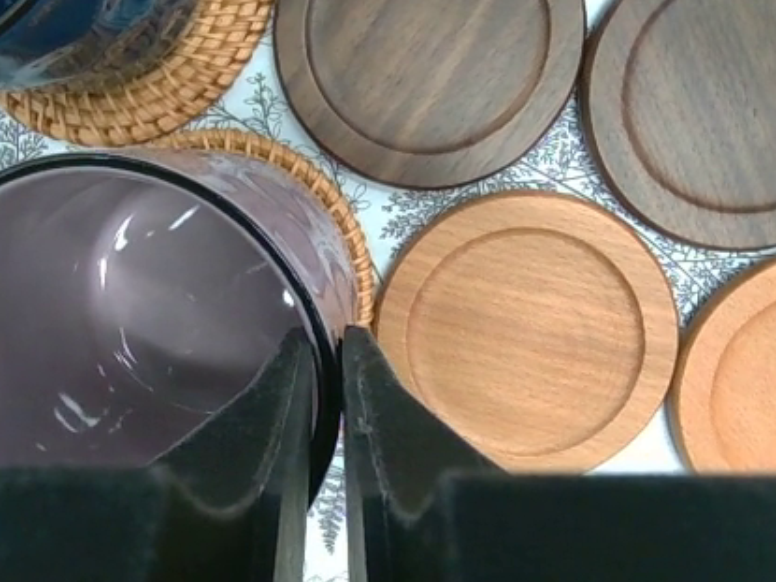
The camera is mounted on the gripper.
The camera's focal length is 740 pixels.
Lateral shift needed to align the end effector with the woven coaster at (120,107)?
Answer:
Left by 0.064 m
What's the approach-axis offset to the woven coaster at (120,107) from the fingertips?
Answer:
0.094 m
